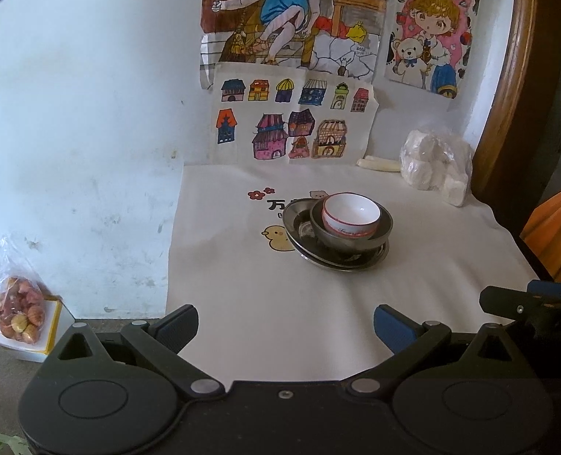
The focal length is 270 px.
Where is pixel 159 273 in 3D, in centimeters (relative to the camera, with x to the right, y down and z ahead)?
(-38.9, 14.3, 81.3)

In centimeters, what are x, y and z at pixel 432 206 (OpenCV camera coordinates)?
(36.0, -5.4, 58.2)

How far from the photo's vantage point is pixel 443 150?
56.0cm

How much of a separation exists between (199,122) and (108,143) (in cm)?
22.3

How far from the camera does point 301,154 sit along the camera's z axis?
0.649 metres

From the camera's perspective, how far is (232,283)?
371 millimetres

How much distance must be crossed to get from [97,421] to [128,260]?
83.7 cm

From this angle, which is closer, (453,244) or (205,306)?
(205,306)

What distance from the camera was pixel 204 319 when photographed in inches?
12.68

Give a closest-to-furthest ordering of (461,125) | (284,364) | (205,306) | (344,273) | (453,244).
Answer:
(284,364) → (205,306) → (344,273) → (453,244) → (461,125)

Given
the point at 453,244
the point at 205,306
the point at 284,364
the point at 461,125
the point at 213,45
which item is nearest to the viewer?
the point at 284,364

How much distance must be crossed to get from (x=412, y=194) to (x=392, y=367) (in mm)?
630

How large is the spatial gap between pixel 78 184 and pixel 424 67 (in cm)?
92.4

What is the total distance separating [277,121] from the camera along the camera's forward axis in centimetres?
58.5

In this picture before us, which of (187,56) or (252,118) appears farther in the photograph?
(252,118)

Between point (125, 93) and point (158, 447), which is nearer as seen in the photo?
point (158, 447)

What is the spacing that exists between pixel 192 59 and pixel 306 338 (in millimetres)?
535

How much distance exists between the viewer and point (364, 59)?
0.511 metres

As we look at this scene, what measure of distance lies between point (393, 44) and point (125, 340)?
69.5cm

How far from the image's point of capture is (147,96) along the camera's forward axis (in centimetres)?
48.0

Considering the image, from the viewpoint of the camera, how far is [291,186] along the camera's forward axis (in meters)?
0.576

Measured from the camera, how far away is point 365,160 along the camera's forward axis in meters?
0.671

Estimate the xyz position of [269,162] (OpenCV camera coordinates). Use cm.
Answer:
(-2.6, -15.6, 64.4)
